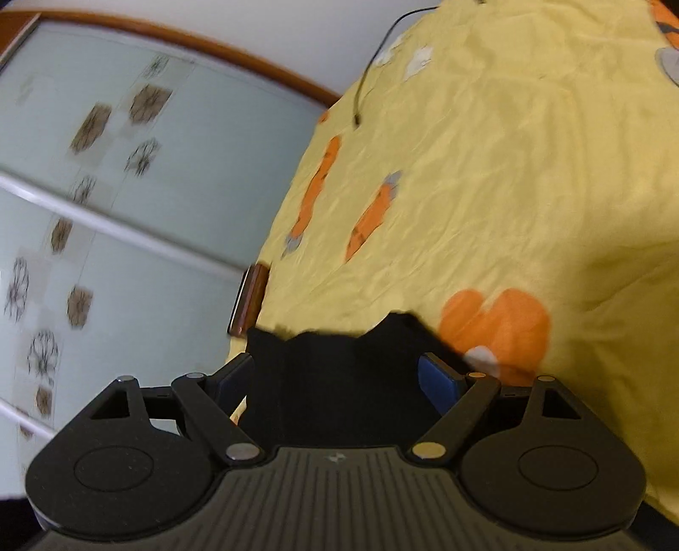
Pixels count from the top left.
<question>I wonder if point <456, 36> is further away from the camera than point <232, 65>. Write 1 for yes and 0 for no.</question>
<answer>0</answer>
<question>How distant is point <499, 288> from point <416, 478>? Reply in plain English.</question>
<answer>Point <416, 478> and point <499, 288> are 121 millimeters apart.</answer>
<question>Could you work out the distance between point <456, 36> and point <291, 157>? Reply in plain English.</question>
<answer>The actual distance between point <456, 36> and point <291, 157> is close to 927 millimeters.</answer>
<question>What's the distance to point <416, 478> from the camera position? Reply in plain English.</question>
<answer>Measured from the camera, point <416, 478> is 50 millimeters away.</answer>
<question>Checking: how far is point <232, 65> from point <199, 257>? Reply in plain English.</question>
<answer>The straight-line distance between point <232, 65> and point <199, 257> is 739 millimeters.</answer>
